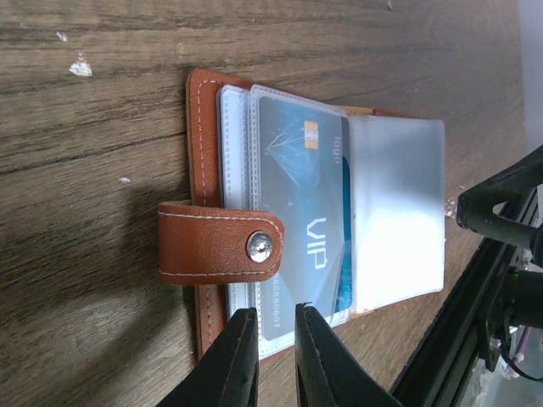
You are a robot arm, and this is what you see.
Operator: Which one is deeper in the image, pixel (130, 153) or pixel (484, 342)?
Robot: pixel (484, 342)
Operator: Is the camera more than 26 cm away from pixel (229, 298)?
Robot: no
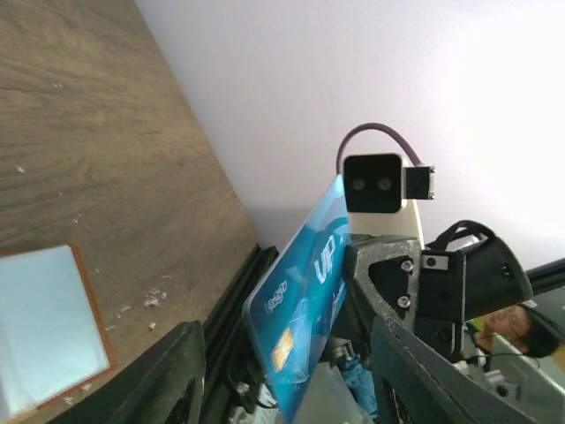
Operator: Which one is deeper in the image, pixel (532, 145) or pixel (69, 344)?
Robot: pixel (532, 145)
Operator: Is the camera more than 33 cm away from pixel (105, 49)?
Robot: yes
